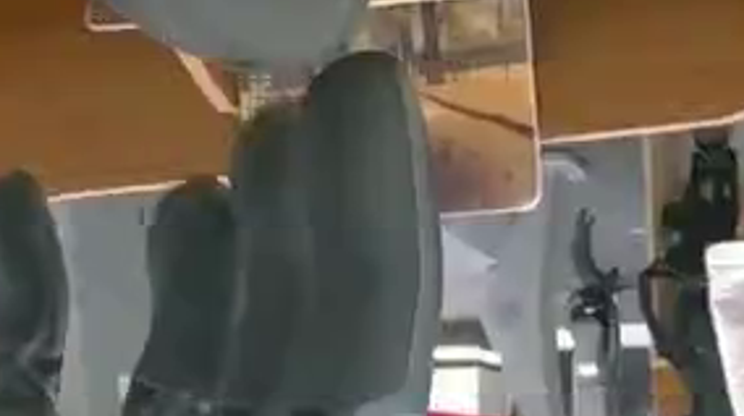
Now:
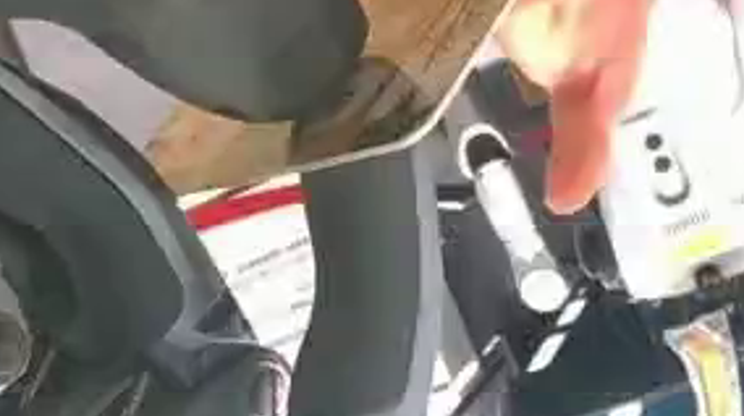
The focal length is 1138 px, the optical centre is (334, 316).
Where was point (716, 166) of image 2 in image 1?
out of view
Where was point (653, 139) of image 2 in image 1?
out of view
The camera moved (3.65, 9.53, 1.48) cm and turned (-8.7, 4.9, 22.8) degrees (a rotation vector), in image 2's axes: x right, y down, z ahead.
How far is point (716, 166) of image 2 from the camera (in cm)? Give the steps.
In image 1: out of view, so can't triangulate
Estimated depth ≈ 191.2 cm
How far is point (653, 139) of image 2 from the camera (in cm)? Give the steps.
In image 1: out of view, so can't triangulate
Estimated depth ≈ 193.3 cm
